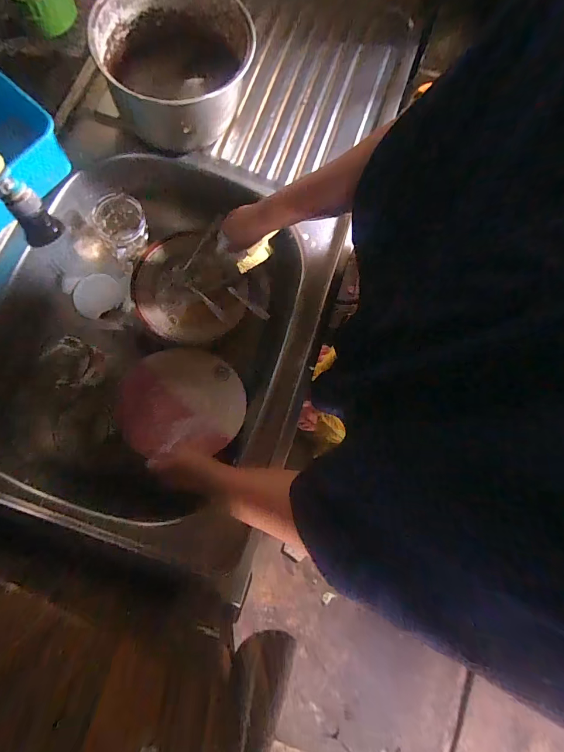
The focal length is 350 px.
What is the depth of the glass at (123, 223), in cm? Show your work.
Edge pixels: (121, 192), (121, 260)
True size: about 11.3 cm
Apparent size = 260 - 192 = 68 px
Distance = focal length * true size / apparent size = 350 * 11.3 / 68 = 58.2 cm
